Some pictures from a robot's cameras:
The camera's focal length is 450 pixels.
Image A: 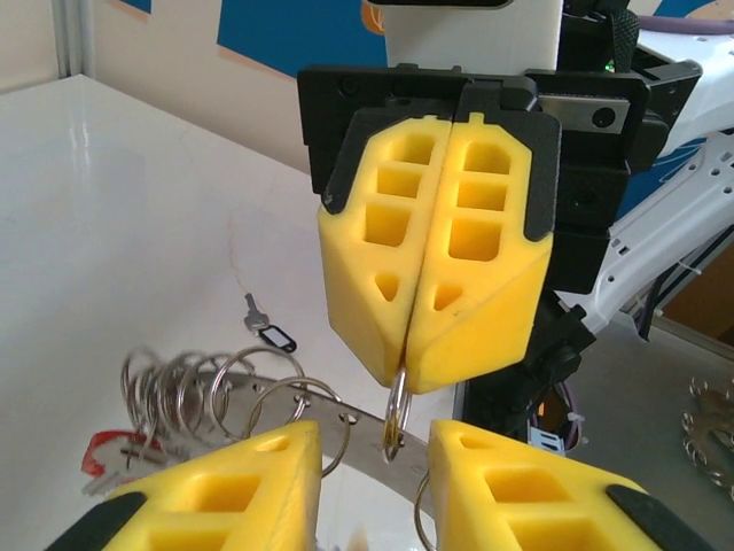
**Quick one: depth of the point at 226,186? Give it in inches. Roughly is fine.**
About 25 inches from the camera.

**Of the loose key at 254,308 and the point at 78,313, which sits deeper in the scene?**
The loose key at 254,308, by depth.

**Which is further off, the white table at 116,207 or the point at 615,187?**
The white table at 116,207 is more distant.

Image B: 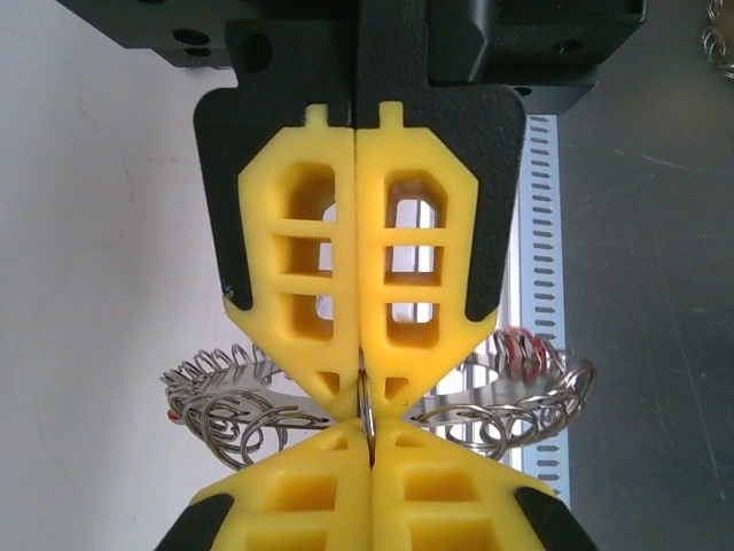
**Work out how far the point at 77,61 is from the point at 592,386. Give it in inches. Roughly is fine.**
They're about 19 inches apart.

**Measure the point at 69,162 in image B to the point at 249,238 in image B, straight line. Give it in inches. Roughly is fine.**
It comes to 13 inches.

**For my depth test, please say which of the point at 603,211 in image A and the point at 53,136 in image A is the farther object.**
Looks like the point at 53,136 in image A.

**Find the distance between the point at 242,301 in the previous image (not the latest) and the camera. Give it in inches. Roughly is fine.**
Approximately 19 inches.

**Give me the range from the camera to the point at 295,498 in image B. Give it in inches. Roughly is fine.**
I'd say 3 inches.

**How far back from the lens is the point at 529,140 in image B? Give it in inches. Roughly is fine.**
It's about 16 inches away.

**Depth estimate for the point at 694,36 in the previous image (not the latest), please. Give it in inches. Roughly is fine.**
Estimated at 10 inches.

